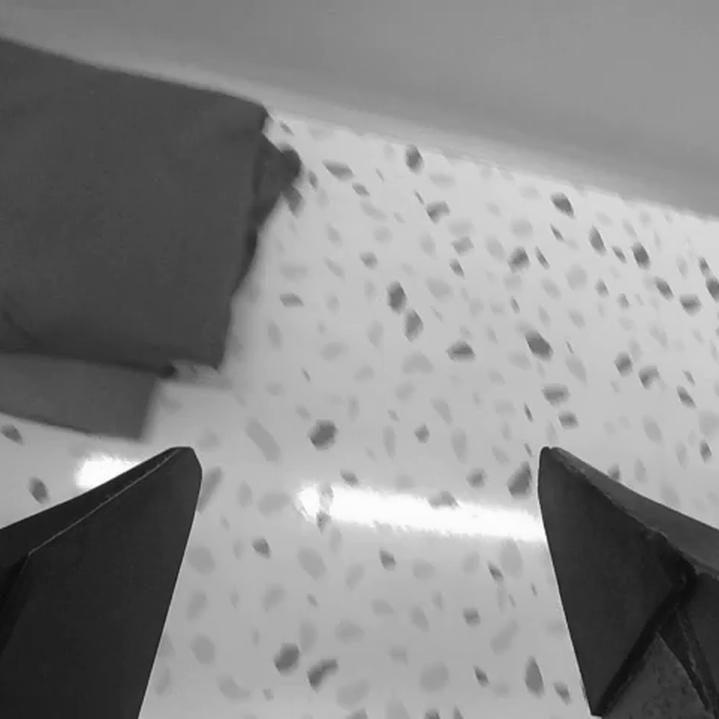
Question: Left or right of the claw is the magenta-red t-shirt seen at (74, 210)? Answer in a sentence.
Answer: The lateral correction needed for the magenta-red t-shirt seen at (74, 210) is to the left.

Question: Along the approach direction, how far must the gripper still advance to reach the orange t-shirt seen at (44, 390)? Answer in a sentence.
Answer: The fingertips would draw even with the orange t-shirt seen at (44, 390) after a forward move of 13.1 cm.

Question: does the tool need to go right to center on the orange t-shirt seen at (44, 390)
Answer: No.

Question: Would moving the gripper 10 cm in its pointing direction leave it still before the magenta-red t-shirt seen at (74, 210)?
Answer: Yes.

